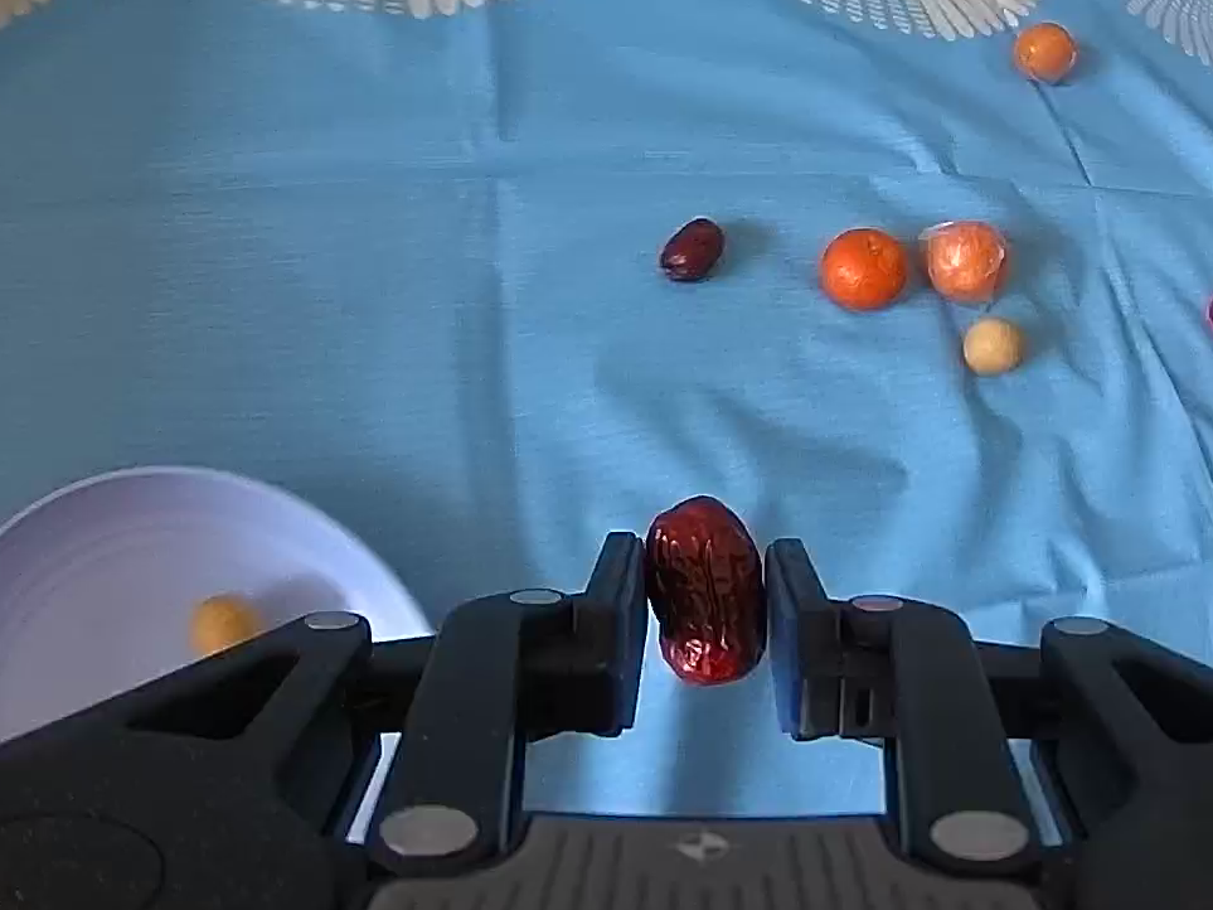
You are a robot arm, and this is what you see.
For an observer opposite the camera and looking at it, does the wrapped orange fruit located at (965, 260) appear to the left of the wrinkled red date? -> Yes.
If the robot grabbed the pale round fruit located at (994, 344) when it meant to grab the wrinkled red date, did it err to the right or left? -> Right.
Rebuilding this photo as paper cutout layers, should the wrinkled red date be placed behind the pale round fruit located at (994, 344)? -> No.
In the picture, is moving to the wrapped orange fruit located at (965, 260) from the centre a move away from or towards the right edge? -> Towards.
A helper must lay a rope straight from the camera to one object. Which requires the shortest rope, the wrinkled red date or the wrapped orange fruit located at (965, 260)? -> The wrinkled red date.
